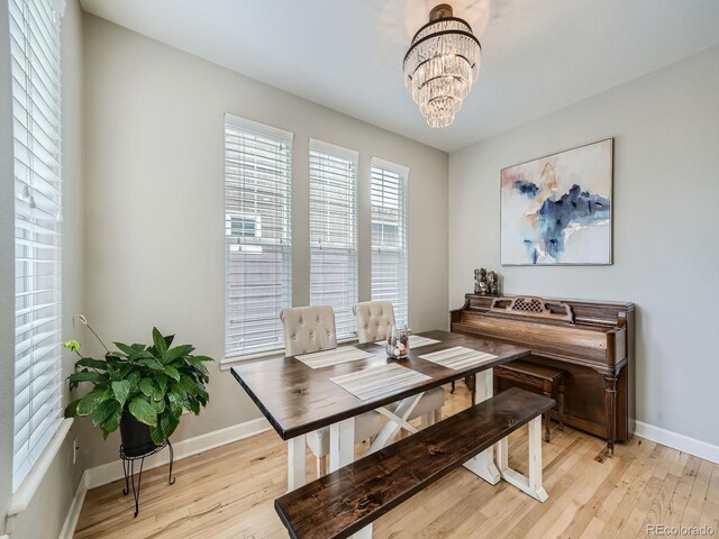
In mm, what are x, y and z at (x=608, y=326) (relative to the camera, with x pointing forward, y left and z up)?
(2396, -1976, -450)

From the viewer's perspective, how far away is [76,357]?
1805 mm

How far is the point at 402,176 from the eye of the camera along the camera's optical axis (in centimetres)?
359

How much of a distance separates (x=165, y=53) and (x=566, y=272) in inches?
151

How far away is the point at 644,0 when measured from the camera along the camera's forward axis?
176 cm

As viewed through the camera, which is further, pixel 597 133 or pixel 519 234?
pixel 519 234

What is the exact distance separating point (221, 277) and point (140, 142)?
3.53ft

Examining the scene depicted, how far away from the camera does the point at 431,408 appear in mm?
2191

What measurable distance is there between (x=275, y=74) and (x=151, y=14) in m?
0.85

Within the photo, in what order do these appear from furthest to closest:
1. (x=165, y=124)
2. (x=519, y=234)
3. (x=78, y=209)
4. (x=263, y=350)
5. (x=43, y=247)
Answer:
(x=519, y=234), (x=263, y=350), (x=165, y=124), (x=78, y=209), (x=43, y=247)

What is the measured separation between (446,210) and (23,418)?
13.1 ft

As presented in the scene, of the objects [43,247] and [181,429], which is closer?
[43,247]

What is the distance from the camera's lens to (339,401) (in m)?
1.34

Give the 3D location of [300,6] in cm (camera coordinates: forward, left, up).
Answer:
(183, 36, 160)

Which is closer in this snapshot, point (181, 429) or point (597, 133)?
point (181, 429)

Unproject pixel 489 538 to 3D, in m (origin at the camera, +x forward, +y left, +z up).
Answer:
(1.56, -0.67, -1.39)

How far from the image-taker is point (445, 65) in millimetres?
1646

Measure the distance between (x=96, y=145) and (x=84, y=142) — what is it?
0.18ft

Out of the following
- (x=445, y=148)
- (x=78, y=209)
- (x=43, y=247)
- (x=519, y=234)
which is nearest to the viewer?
(x=43, y=247)

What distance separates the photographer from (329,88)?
2650mm

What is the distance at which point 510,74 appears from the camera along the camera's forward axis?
243 cm

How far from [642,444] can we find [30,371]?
3.84 m

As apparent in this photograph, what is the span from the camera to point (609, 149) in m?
2.62
